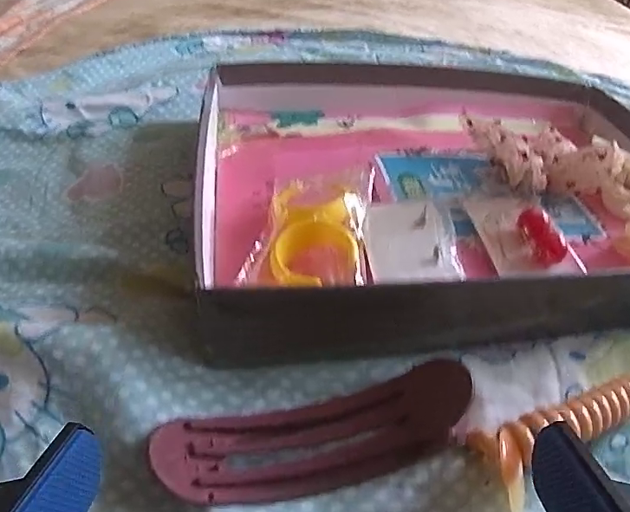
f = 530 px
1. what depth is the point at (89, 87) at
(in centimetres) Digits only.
38.9
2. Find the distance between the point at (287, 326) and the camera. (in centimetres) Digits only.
18.1
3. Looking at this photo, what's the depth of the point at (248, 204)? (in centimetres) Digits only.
27.4
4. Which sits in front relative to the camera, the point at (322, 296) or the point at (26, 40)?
point at (322, 296)
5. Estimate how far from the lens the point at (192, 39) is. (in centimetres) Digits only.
46.8
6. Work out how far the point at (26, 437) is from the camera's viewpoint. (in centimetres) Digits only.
15.6
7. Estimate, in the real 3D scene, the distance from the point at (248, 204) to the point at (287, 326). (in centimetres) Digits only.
10.9
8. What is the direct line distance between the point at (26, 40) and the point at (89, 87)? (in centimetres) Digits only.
25.9
